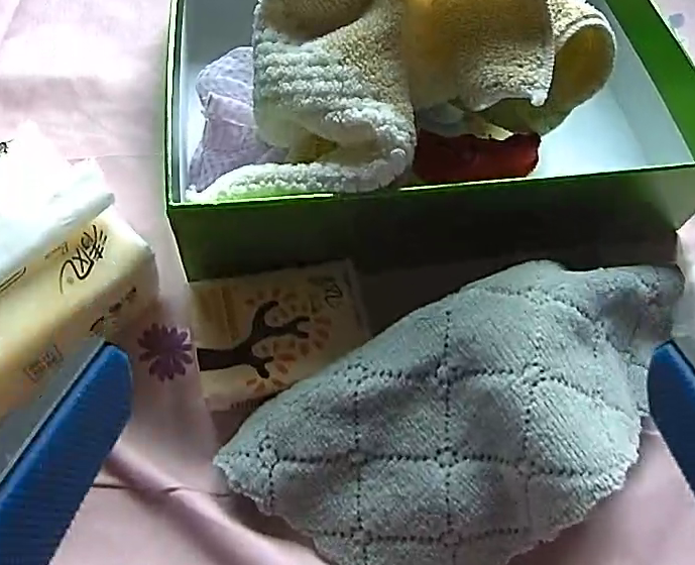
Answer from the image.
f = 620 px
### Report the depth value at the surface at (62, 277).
The z-distance from the camera to the surface at (62, 277) is 215 millimetres.

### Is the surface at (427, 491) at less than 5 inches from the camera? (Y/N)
N

